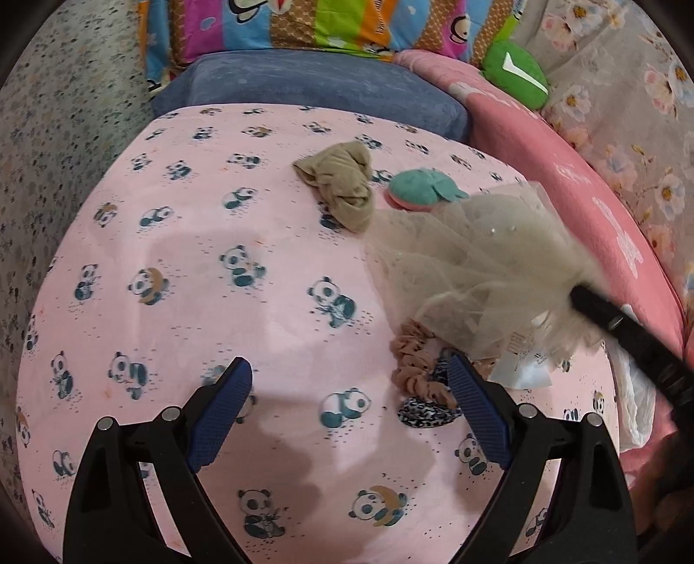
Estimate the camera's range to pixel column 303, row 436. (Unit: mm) The depth is 138 millimetres.
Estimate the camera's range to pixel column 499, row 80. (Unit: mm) The depth is 791 millimetres.
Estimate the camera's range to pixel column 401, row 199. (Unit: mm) The depth is 237 millimetres.
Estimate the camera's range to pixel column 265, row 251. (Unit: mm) The depth is 195 millimetres.
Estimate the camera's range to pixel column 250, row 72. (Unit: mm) The depth is 396 millimetres.
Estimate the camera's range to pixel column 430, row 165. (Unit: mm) The depth is 315 millimetres.
